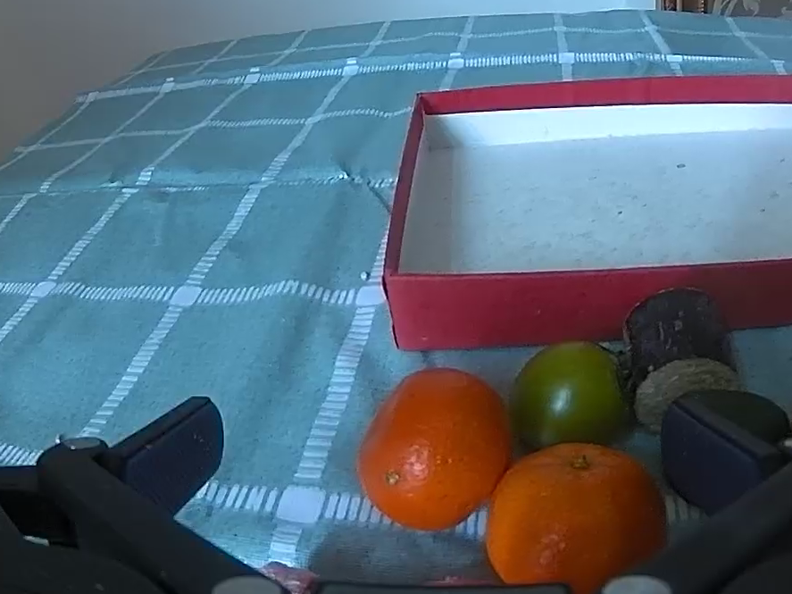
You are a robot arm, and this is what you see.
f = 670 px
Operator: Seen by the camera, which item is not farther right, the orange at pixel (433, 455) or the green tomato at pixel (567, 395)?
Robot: The orange
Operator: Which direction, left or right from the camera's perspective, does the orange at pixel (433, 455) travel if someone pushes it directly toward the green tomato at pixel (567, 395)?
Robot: Right
